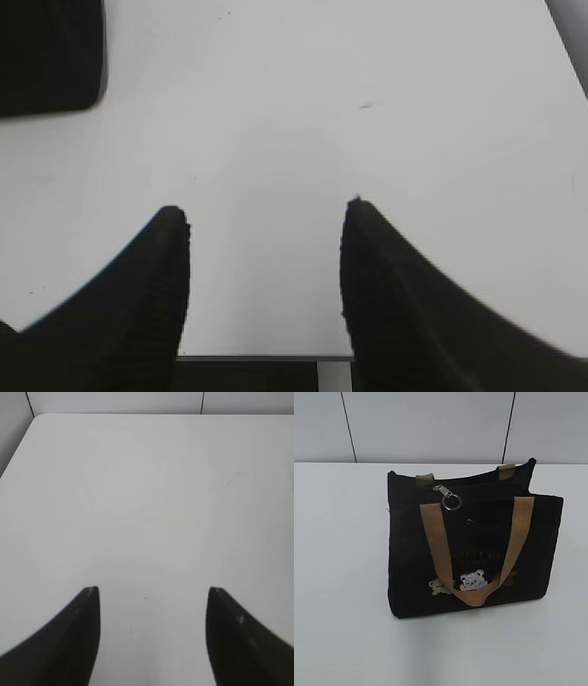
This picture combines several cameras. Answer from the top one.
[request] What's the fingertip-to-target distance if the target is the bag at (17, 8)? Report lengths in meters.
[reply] 0.27 m
